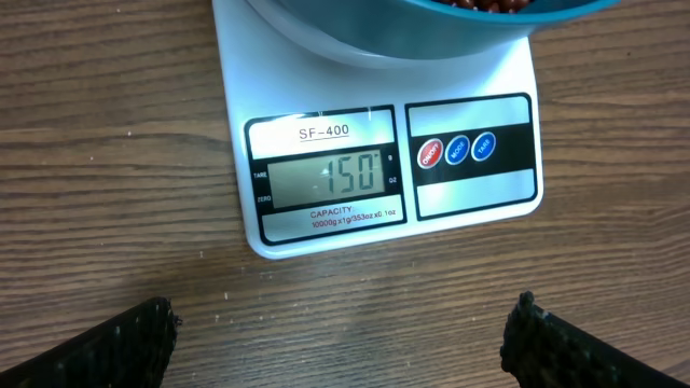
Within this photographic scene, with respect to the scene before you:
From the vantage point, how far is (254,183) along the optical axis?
153 mm

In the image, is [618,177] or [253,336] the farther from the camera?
[618,177]

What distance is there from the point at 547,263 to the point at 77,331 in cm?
23.8

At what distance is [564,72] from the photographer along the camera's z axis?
0.207m

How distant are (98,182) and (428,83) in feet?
0.519

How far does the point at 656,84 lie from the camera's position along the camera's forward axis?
21.9 cm

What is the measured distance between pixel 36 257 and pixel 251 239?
9.4cm

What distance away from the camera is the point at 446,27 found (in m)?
0.088

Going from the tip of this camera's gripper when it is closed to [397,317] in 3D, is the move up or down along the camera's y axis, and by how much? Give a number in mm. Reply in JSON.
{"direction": "down", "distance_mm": 29}

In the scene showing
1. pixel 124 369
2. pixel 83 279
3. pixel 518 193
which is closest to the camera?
pixel 124 369

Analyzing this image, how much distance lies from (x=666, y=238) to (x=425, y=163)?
0.172m

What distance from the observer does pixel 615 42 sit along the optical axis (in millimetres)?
215

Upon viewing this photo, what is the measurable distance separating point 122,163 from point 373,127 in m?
0.116

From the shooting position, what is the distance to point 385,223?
166 mm

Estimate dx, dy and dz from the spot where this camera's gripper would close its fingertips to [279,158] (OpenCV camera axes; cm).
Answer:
(-2.8, -5.0, 5.9)

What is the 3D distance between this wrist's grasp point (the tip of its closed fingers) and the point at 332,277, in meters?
0.080

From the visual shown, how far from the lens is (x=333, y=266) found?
0.574ft

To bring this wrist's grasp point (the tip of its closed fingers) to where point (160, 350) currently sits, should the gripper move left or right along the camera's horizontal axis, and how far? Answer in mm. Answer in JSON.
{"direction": "left", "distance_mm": 47}

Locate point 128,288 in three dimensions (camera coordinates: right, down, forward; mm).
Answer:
(-98, 42, 157)

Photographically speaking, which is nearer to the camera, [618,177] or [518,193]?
[518,193]

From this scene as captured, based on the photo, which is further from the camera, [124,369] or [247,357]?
[247,357]

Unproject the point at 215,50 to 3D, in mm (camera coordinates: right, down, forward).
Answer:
(-64, -71, 170)

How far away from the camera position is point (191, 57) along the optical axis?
0.168 m

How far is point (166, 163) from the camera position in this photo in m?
0.163

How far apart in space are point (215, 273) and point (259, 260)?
2.1 centimetres

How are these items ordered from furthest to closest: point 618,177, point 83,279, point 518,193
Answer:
point 618,177 > point 518,193 > point 83,279

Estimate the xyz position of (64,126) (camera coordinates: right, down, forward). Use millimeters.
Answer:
(-127, -31, 156)
